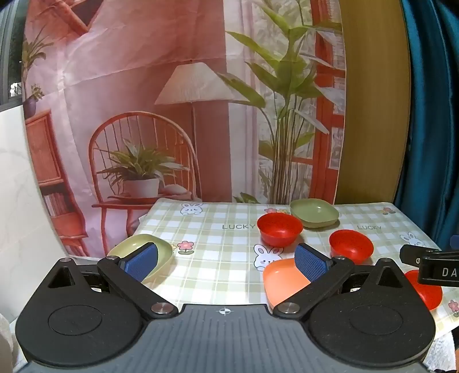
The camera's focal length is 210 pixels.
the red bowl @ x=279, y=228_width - 11 centimetres
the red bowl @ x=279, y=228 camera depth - 54 centimetres
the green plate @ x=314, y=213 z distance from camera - 62 centimetres
